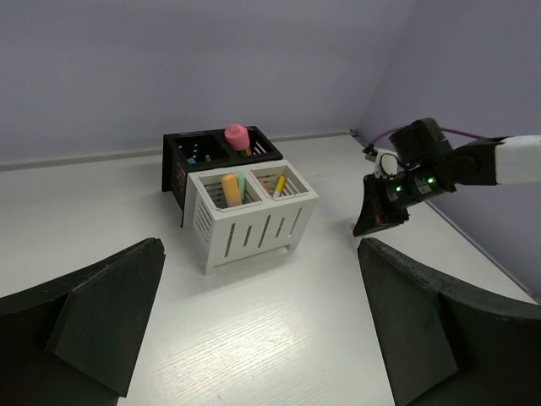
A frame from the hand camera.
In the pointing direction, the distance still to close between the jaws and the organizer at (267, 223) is 9.0 in.
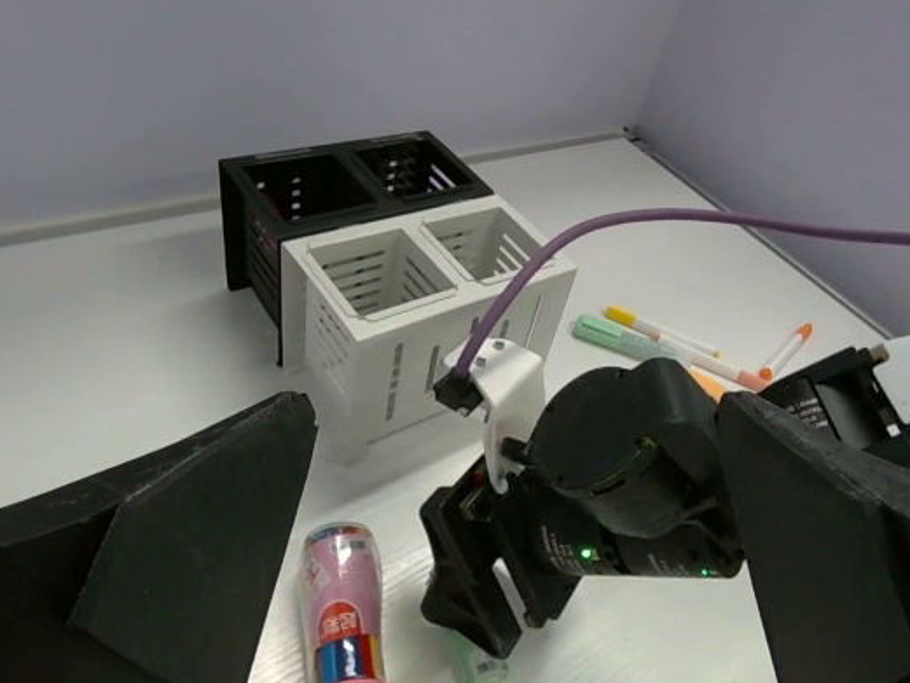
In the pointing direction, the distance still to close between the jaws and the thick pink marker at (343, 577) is 2.2 in.
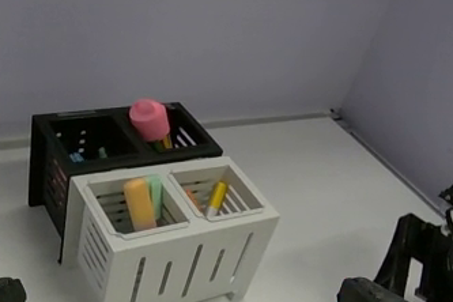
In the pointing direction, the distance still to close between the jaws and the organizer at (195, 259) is 8.9 in.
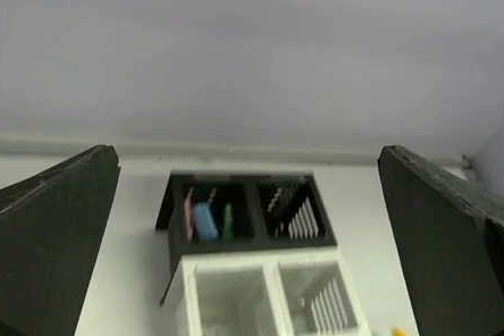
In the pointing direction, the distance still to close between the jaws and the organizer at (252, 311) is 1.9 in.
